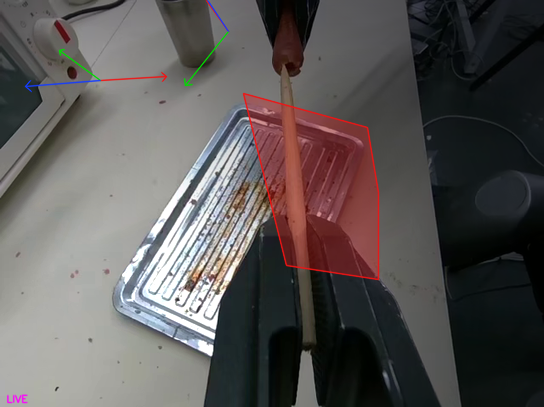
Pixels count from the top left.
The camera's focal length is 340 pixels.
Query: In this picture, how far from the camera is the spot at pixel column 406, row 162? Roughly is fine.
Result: 30cm
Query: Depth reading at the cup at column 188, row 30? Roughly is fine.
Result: 36cm
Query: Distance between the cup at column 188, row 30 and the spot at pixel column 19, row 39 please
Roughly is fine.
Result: 16cm
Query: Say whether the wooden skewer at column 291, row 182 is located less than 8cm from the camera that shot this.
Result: no
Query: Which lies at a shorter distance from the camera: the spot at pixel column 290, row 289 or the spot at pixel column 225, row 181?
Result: the spot at pixel column 290, row 289
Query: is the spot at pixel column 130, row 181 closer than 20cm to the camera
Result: no
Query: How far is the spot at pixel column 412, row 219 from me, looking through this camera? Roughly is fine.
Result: 27cm
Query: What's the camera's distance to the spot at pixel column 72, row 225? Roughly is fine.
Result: 31cm
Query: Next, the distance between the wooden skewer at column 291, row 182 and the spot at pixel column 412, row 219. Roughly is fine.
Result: 20cm
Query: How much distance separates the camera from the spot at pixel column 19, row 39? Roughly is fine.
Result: 29cm
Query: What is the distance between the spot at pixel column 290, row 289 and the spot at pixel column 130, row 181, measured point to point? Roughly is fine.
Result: 31cm
